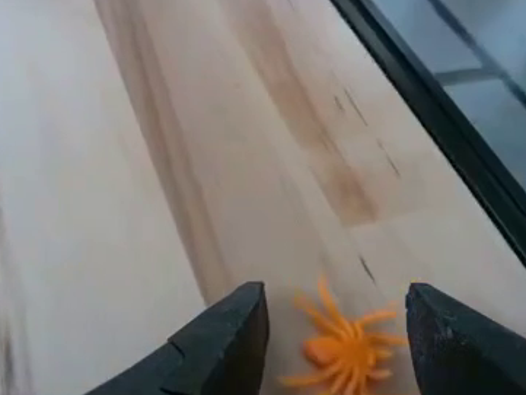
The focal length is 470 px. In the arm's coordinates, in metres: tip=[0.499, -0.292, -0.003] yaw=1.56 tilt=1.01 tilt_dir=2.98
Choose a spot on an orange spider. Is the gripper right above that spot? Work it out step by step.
Orange spider: at (341, 368)
Where the gripper would land: (336, 313)
Gap right in the image ≈ 0.001 m
Gap up in the image ≈ -0.013 m
Image right, in the arm's axes = (cos(yaw), sin(yaw)) = (cos(1.56), sin(1.56)) = (0.011, 1.000)
Image up, in the arm's axes = (-sin(yaw), cos(yaw)) = (-1.000, 0.011)
Move = gap right × image right + gap up × image up = 0.001 × (0.011, 1.000) + (-0.013) × (-1.000, 0.011) = (0.013, 0.001) m
New position = tip + move = (0.499, -0.292) + (0.013, 0.001) = (0.512, -0.291) m
Distance to move = √(0.013² + 0.001²) = 0.013 m
Lined up (within 0.02 m)? 0.013 < 0.02, so yes
